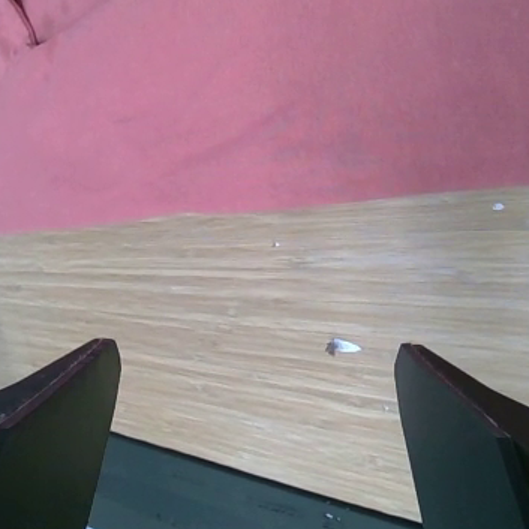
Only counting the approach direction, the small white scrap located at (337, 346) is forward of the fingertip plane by 80 millimetres.
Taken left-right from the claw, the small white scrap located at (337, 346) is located 39 millimetres right.
